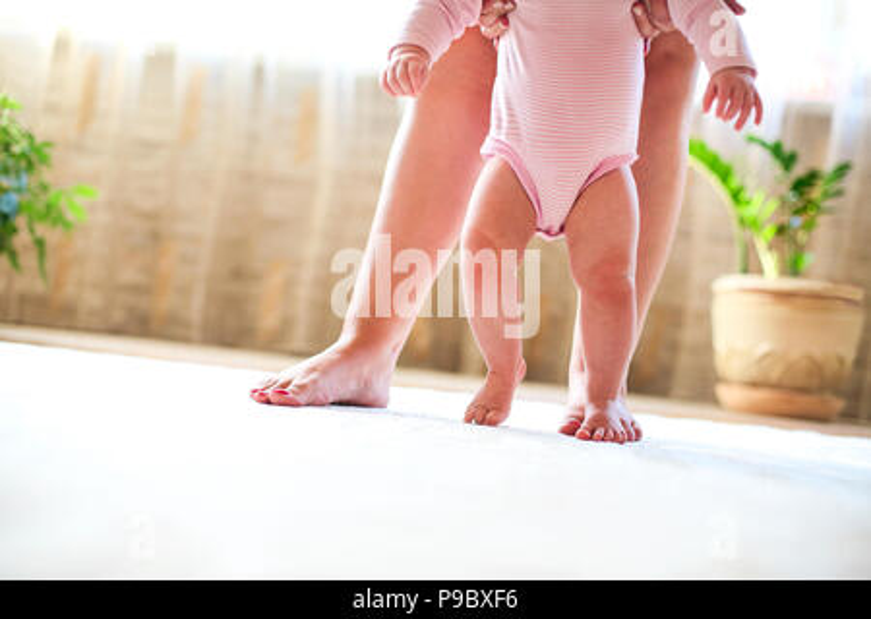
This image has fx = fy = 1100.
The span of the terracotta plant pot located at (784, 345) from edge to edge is 0.7 ft.
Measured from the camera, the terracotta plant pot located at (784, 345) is 5.4 ft away.
